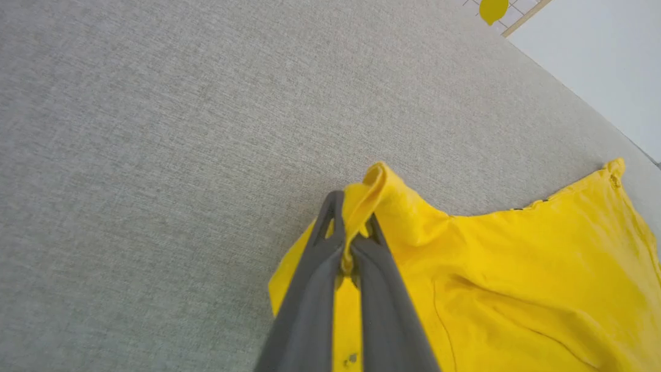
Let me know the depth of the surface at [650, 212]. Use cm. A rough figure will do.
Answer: Roughly 38 centimetres.
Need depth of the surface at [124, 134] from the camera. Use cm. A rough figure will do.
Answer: Approximately 14 centimetres.
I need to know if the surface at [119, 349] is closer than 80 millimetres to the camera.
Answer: nope
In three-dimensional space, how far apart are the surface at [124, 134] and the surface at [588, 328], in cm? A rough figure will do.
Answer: Roughly 33 centimetres.
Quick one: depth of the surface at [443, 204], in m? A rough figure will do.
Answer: It's about 0.21 metres away.
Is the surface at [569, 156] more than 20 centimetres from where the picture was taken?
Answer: yep
